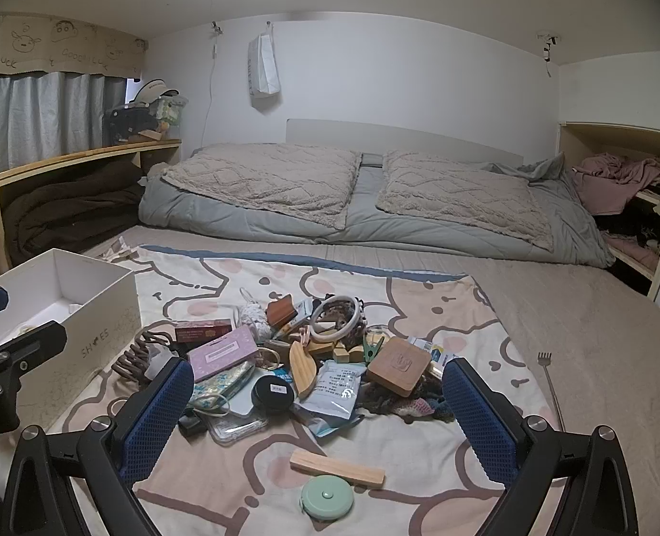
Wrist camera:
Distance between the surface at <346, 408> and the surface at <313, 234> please The distance is about 0.683 m.
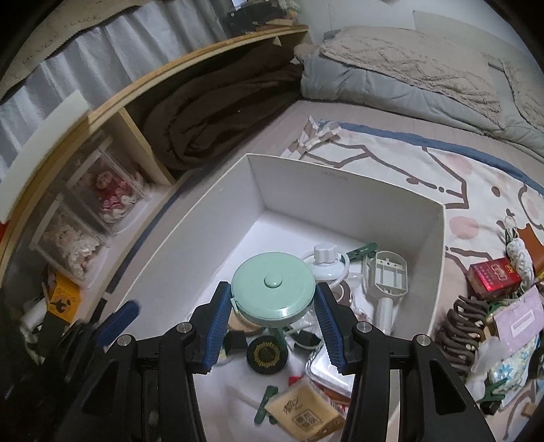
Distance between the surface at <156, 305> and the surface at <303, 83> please The distance is about 0.754 m.
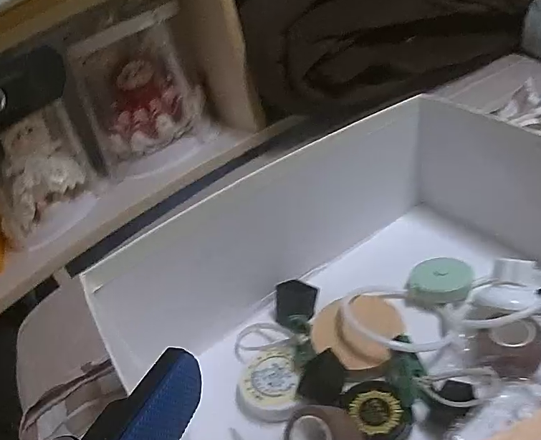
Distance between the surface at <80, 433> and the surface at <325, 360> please The distance is about 0.195 m.
